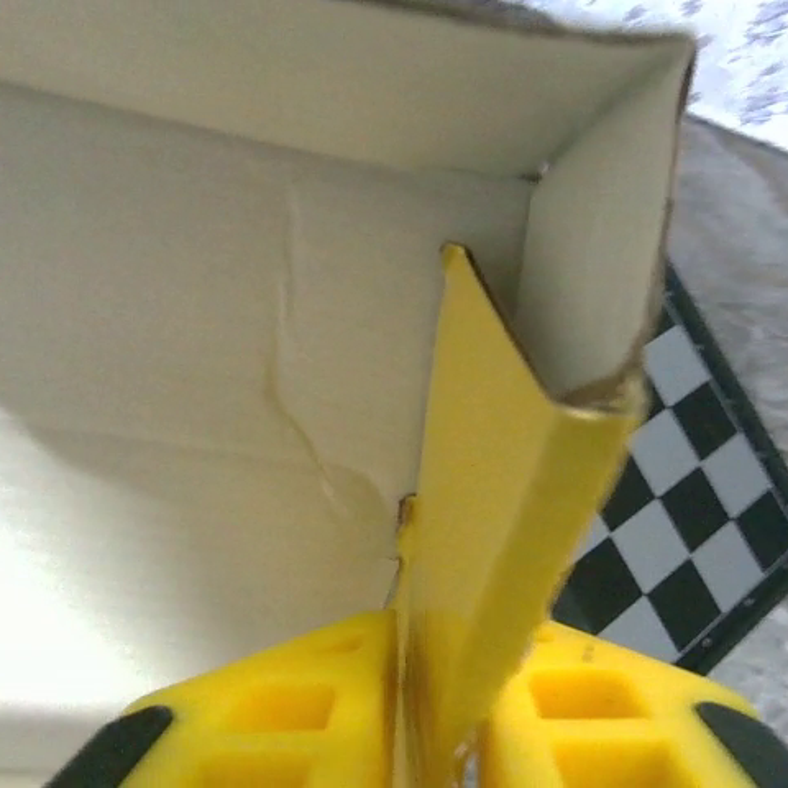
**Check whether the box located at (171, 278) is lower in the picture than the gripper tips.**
No

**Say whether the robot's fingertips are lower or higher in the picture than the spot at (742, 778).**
Higher

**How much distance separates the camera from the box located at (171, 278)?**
13.5 cm

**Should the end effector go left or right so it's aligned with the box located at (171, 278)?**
Left

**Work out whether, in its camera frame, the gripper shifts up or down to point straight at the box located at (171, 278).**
Up

